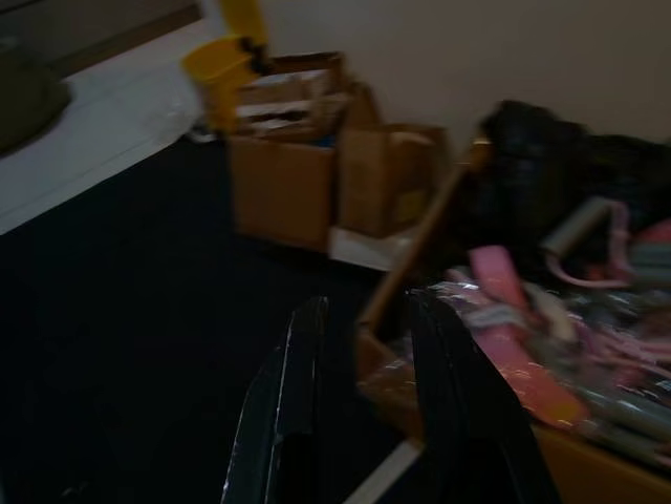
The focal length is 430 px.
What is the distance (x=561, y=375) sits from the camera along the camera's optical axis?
45.3cm

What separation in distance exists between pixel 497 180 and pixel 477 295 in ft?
0.672

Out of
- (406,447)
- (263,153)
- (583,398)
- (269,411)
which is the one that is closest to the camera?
(269,411)

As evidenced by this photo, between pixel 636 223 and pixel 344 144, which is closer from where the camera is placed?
pixel 636 223

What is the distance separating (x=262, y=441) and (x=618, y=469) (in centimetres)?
47.6

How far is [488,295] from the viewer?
52.4 cm

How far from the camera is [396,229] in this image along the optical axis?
902mm

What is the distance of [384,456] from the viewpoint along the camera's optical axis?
73.2 cm

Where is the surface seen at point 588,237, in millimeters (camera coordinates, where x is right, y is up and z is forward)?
(334, 11, 558)

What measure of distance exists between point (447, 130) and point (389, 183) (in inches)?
7.38

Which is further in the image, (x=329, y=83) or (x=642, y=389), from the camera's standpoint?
(x=329, y=83)

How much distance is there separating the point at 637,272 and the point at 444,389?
518mm

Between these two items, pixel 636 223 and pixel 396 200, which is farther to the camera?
pixel 396 200

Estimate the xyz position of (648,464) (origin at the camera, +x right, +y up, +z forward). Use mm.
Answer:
(300, -209, 408)

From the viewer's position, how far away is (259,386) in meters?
0.079

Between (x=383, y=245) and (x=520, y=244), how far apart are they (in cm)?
34.8

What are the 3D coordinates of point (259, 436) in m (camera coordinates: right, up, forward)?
(-0.012, -0.030, 0.067)

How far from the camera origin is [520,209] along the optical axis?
0.589m

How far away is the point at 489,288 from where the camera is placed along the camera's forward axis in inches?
20.83

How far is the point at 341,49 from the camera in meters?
0.996

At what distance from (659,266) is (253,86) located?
78.4 centimetres

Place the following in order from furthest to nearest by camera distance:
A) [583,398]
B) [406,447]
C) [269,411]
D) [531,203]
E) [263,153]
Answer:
1. [263,153]
2. [406,447]
3. [531,203]
4. [583,398]
5. [269,411]

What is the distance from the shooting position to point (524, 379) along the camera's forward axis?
0.439m
